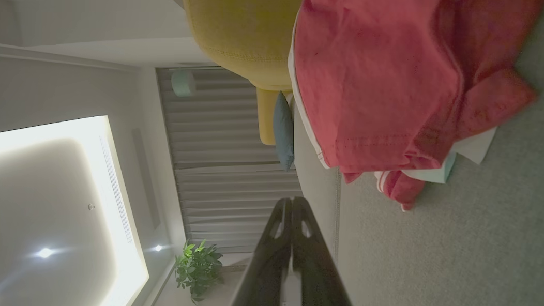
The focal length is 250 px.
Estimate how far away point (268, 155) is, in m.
4.037
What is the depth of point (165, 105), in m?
3.722
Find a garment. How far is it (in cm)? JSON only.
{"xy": [393, 77], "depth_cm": 14.8}
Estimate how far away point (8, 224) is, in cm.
159.1
